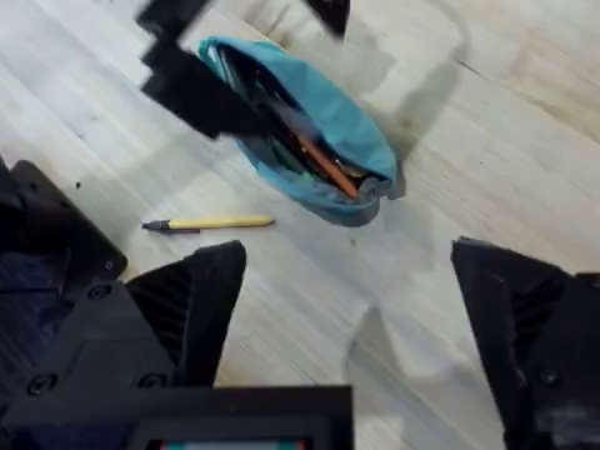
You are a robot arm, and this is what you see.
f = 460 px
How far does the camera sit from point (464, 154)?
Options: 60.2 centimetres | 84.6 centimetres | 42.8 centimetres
42.8 centimetres
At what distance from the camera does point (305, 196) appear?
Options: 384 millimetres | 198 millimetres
384 millimetres
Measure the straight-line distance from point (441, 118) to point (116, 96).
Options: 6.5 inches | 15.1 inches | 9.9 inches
15.1 inches
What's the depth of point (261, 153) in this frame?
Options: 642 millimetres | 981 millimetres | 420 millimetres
420 millimetres
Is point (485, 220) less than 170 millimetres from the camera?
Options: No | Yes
No
